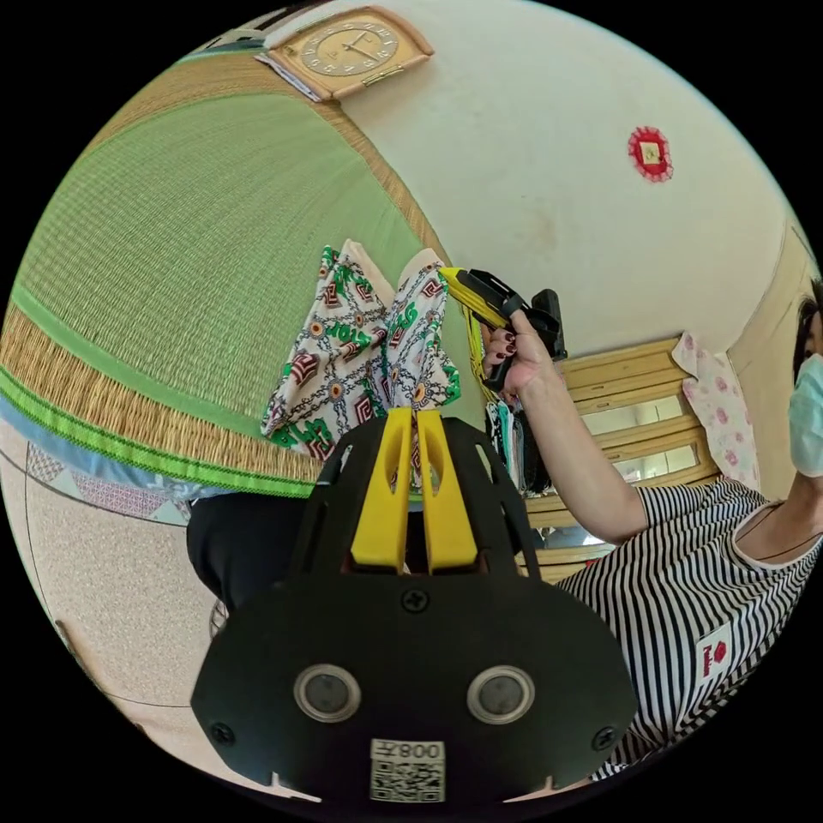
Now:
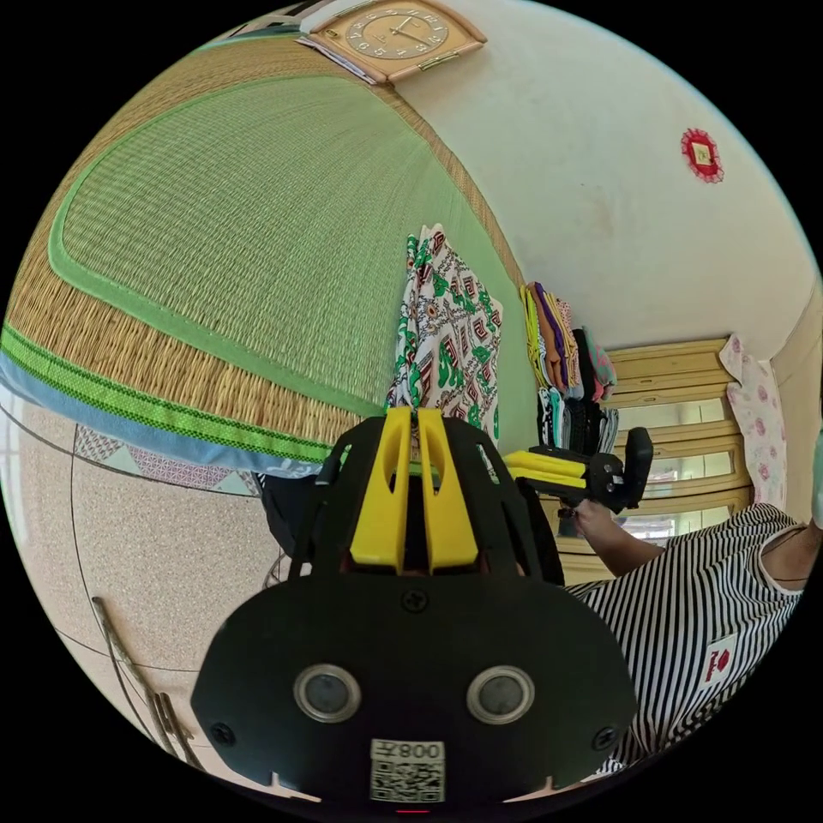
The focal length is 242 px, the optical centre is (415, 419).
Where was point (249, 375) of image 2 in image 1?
[117, 385]
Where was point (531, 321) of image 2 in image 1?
[473, 336]
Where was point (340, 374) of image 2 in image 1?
[208, 383]
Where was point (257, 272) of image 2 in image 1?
[138, 285]
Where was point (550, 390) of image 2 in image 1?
[498, 404]
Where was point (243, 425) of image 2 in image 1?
[106, 433]
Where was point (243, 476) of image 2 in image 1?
[177, 505]
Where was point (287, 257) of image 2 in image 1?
[170, 269]
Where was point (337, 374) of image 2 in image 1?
[204, 383]
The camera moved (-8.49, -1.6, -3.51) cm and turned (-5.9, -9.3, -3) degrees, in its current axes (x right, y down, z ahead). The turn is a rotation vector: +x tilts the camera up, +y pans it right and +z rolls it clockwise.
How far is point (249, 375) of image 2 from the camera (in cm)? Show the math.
Match in image 1: (117, 385)
Lens distortion: too large to triangulate
Depth ≈ 16.4 cm
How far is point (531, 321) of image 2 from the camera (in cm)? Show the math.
Match in image 1: (473, 336)
Lens distortion: too large to triangulate
Depth ≈ 106.9 cm
